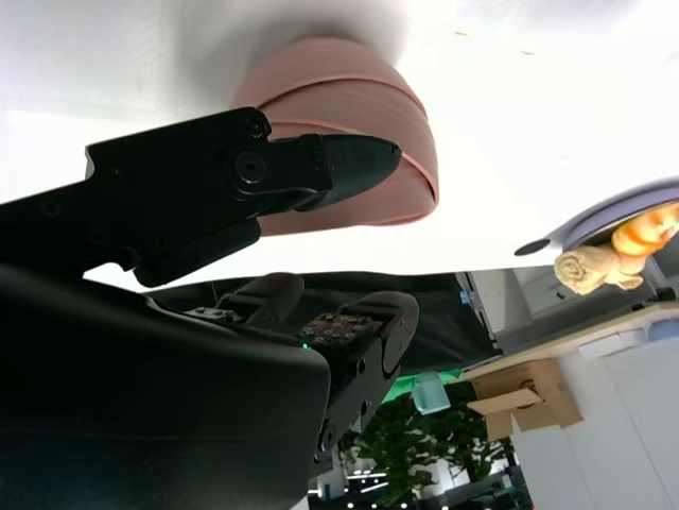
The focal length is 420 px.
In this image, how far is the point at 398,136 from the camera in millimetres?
185

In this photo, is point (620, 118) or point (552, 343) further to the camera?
point (552, 343)

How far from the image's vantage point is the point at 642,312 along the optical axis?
1622 millimetres

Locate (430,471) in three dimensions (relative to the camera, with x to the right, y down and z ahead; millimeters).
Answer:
(766, 1858, 3625)

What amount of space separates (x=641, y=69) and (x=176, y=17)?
1.159 ft

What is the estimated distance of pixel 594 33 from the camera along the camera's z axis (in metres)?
0.288

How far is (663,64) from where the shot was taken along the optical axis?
1.111 feet

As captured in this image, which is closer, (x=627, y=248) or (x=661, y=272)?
(x=627, y=248)

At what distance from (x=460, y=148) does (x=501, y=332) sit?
1842mm

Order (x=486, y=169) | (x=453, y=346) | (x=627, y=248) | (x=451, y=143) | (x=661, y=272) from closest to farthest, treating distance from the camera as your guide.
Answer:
(x=451, y=143)
(x=486, y=169)
(x=627, y=248)
(x=453, y=346)
(x=661, y=272)

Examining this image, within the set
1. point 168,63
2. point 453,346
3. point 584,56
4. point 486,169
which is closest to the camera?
point 168,63

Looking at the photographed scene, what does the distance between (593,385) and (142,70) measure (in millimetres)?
2220

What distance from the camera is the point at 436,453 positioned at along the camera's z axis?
11.057ft

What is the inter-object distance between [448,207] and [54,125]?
1.237 ft

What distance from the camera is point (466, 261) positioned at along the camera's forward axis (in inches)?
26.91

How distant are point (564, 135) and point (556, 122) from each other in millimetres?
33

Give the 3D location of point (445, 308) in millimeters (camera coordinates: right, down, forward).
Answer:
(278, 137, 1135)

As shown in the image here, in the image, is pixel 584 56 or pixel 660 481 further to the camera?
pixel 660 481

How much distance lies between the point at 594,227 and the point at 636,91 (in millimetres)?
262

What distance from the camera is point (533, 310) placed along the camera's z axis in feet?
6.461

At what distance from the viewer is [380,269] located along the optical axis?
612mm

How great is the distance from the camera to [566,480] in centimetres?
194.5

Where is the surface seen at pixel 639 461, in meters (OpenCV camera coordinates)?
(1.265, 0.867, 1.762)
